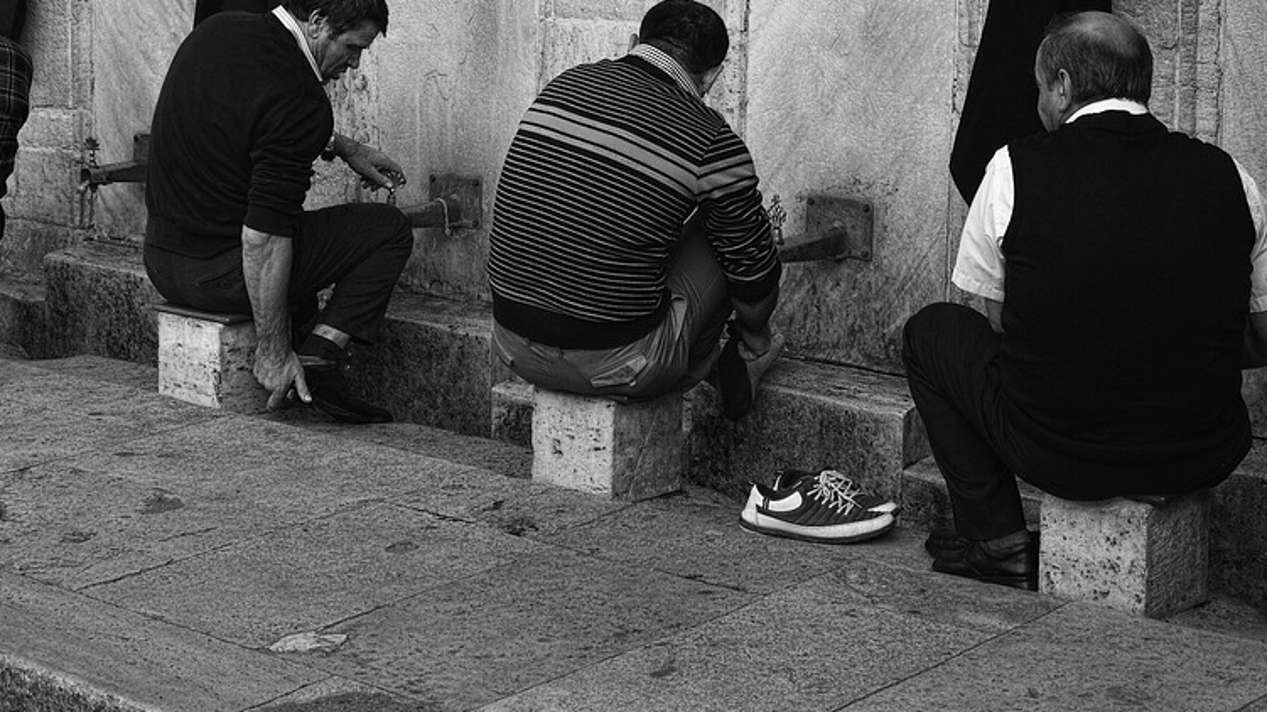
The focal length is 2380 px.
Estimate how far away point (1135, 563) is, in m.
5.230
